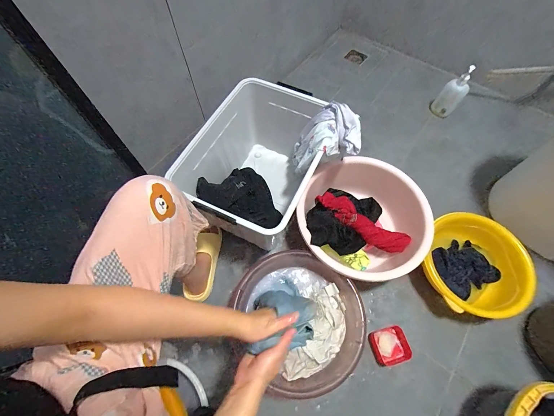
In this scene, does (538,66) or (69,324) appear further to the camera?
(538,66)

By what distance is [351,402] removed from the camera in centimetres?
66.8

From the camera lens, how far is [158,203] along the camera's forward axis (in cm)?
40.7

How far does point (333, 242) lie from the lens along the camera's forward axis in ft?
2.479

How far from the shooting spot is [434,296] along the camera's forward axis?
0.795 m

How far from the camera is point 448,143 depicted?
1093 millimetres

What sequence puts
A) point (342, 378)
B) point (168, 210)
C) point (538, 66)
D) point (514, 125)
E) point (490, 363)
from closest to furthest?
point (168, 210) < point (342, 378) < point (490, 363) < point (538, 66) < point (514, 125)

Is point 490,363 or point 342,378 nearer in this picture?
point 342,378

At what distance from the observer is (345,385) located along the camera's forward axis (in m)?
0.694

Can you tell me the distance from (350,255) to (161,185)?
586 mm

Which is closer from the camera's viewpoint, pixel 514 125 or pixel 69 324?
pixel 69 324

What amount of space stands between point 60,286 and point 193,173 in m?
0.431

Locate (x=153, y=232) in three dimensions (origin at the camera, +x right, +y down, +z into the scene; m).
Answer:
(-0.196, 0.039, 0.406)

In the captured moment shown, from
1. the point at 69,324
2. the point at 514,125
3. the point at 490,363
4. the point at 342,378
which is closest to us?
the point at 69,324

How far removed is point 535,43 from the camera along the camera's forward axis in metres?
0.965

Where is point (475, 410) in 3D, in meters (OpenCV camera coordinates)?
(0.500, 0.510, 0.645)

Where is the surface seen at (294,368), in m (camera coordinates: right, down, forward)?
(0.044, 0.407, 0.649)

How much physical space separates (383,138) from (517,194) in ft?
1.614

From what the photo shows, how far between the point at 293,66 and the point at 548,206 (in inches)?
42.44

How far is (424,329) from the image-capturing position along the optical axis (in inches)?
29.77

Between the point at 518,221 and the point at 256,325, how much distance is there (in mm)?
1006

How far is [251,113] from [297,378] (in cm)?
79.5

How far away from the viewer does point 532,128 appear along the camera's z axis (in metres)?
1.116
